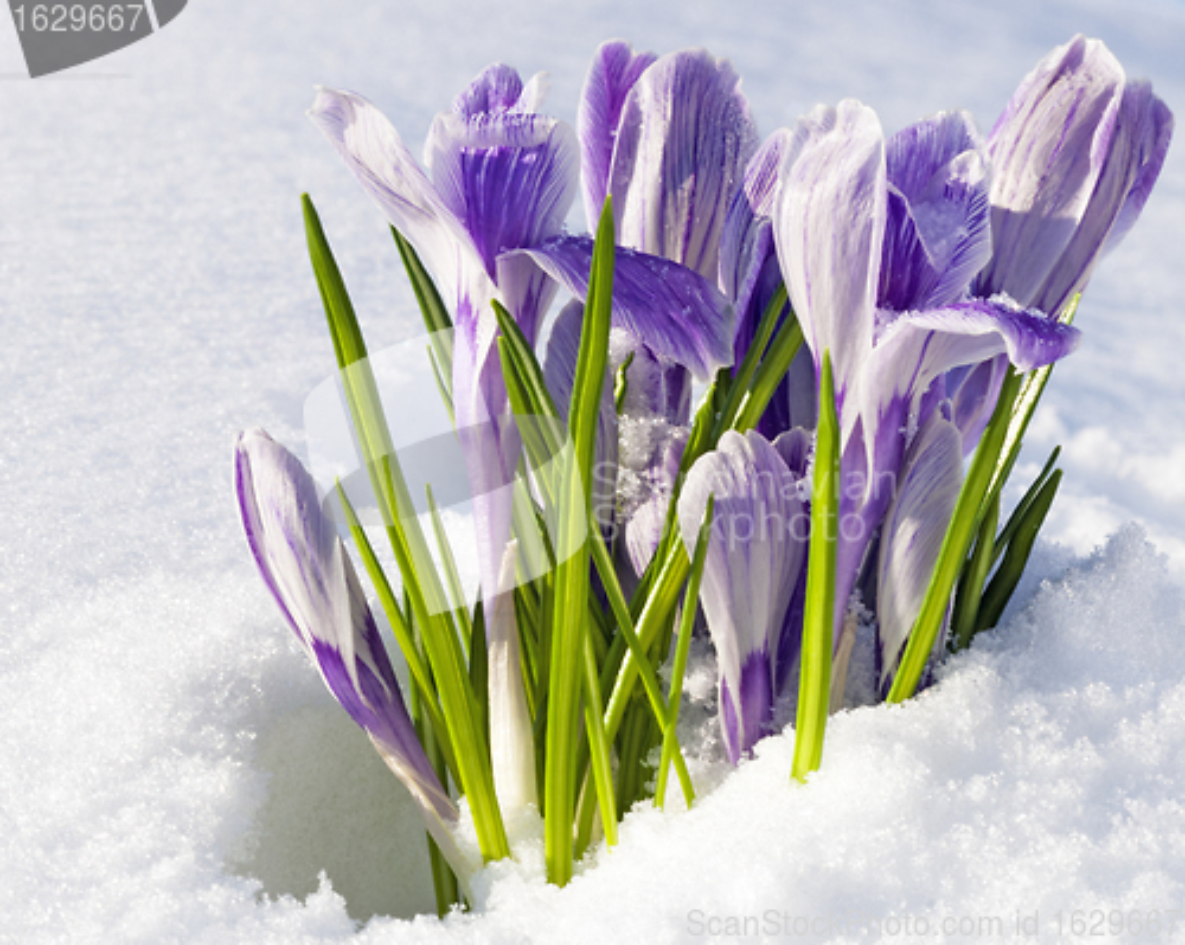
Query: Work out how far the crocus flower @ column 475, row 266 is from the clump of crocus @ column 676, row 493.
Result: Looks like 2.0in.
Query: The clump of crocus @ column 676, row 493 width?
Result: Somewhere near 6.2in.
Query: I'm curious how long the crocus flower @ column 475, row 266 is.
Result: Around 4.3in long.
